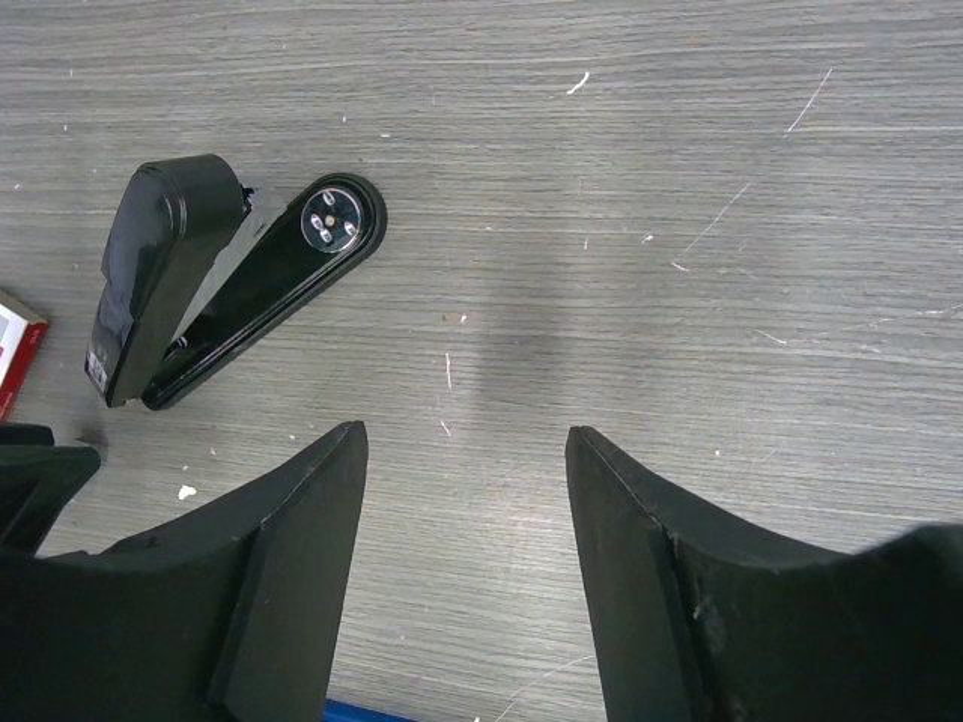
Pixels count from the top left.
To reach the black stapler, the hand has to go left.
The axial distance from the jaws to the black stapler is 3.2 inches.
